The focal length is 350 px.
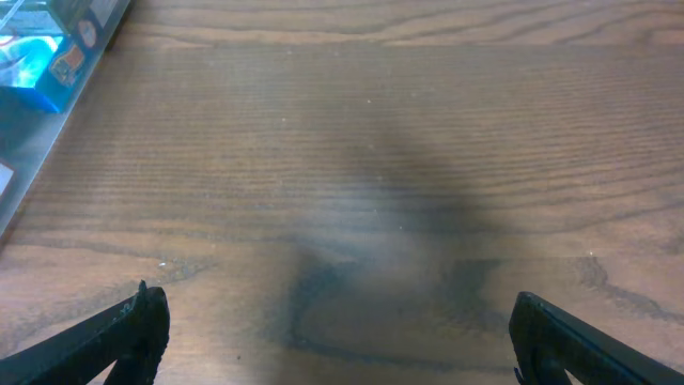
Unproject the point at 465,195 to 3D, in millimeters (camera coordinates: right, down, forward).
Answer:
(78, 3, 213)

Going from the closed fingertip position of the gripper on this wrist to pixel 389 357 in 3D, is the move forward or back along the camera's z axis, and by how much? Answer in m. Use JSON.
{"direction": "forward", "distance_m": 0.075}

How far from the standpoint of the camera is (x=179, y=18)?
29.5 cm

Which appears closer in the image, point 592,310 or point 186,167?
point 592,310

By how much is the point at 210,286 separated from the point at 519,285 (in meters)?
0.17

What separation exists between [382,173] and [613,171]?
0.15m

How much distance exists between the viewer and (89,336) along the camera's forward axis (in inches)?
2.61

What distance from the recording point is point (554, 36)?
0.29 meters

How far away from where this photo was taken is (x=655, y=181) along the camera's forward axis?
8.59 inches

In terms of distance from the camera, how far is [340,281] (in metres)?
0.19

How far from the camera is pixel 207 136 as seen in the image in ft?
0.77

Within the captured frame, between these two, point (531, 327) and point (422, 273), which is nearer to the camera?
point (531, 327)

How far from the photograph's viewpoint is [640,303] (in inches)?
7.16

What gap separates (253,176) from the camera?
0.22m

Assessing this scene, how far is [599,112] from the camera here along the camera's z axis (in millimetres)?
246

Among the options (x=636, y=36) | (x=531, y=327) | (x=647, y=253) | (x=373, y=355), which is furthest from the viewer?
(x=636, y=36)

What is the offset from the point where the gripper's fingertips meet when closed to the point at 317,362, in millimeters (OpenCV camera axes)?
(-10, 48, 73)

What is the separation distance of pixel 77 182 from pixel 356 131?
0.596 feet

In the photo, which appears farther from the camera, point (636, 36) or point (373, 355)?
point (636, 36)

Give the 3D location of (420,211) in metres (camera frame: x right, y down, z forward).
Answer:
(0.049, 0.012, 0.208)

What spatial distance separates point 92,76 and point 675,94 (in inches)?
17.25

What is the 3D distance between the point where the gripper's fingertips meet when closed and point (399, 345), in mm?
93

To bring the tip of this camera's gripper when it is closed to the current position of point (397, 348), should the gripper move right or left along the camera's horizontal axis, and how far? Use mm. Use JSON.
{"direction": "right", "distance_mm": 29}

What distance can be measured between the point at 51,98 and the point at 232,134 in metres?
0.12

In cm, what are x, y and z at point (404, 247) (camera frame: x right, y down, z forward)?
(3.7, 3.2, 19.7)

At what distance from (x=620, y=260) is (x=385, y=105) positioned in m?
0.17

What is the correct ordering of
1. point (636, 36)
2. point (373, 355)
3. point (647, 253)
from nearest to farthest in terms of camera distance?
point (373, 355) < point (647, 253) < point (636, 36)
